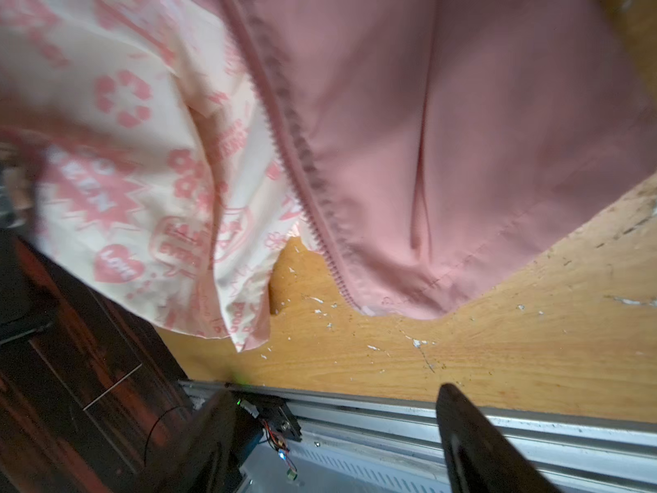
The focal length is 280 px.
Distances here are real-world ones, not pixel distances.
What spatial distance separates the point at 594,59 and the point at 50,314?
1.004 ft

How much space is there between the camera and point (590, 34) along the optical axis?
10.2 cm

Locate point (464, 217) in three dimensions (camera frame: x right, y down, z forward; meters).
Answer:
(0.070, -0.014, 0.141)

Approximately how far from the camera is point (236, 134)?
0.619ft

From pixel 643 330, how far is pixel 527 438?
11.1 cm

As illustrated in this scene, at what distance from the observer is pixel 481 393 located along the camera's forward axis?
20.7 cm

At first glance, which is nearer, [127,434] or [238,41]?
[238,41]

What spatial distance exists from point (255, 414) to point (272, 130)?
1.486ft

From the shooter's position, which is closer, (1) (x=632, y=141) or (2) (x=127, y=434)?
(1) (x=632, y=141)

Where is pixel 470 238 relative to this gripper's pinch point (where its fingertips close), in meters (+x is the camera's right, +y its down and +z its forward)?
(0.074, -0.054, 0.049)

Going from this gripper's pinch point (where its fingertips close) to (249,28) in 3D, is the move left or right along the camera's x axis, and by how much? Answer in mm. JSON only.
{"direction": "left", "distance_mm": 34}

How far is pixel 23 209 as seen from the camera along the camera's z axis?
13.7cm

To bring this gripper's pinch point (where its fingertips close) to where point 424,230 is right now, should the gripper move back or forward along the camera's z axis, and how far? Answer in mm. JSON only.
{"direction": "forward", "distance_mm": 60}

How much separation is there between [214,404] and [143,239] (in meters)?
0.132

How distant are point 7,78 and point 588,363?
1.102ft

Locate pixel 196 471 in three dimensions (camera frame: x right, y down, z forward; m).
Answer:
(-0.038, 0.060, 0.079)

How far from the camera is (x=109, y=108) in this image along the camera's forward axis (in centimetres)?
15.4

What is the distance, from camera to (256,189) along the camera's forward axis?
0.174 metres

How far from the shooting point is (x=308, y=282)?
25.8 cm

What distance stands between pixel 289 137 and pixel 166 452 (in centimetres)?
12.1

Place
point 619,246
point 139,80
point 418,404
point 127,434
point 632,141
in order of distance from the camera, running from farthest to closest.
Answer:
point 127,434, point 418,404, point 139,80, point 619,246, point 632,141

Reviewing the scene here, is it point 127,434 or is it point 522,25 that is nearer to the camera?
point 522,25

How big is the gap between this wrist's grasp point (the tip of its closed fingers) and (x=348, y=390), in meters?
0.230

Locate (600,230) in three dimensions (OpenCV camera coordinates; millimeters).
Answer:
(128, -7, 128)

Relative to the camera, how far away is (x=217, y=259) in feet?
0.641

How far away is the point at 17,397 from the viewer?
1.607 feet

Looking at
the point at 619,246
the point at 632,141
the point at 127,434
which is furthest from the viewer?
the point at 127,434
